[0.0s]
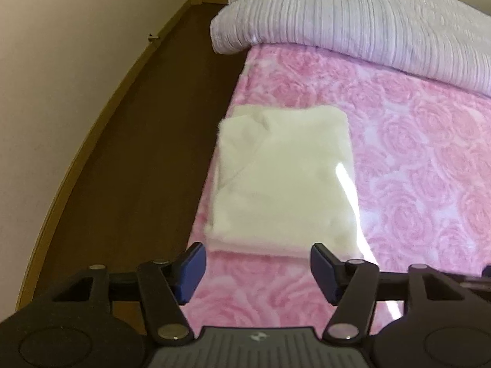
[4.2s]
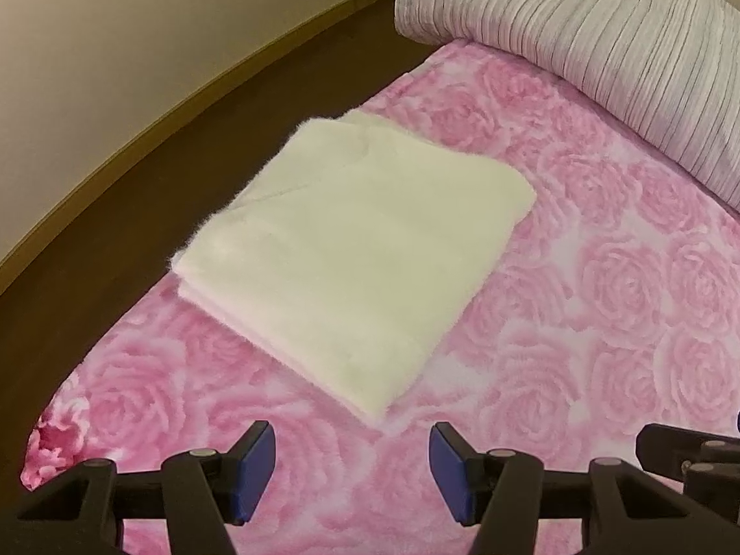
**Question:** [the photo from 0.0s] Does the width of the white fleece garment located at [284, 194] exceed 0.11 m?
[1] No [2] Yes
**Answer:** [2]

